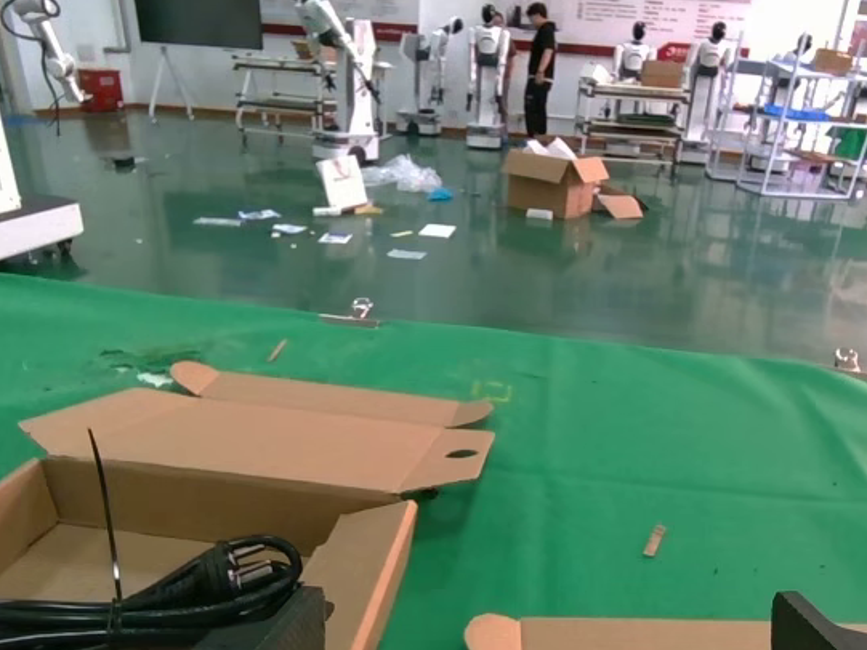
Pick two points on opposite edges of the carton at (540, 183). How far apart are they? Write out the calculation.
True span ≈ 56.5 cm
Endpoints: (509, 180), (593, 189)
Span in pixels = √((593 − 509)² + (189 − 180)²) = 84 px
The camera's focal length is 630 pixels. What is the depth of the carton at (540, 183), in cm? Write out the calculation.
Distance = focal length × true span / span in pixels = 630 × 56.5 / 84 = 423.8 cm
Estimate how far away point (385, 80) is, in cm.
568.8
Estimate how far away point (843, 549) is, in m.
0.45
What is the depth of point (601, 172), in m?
4.17
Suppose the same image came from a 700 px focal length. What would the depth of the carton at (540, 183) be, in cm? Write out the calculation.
Distance = focal length × true span / span in pixels = 700 × 56.5 / 84 = 470.8 cm
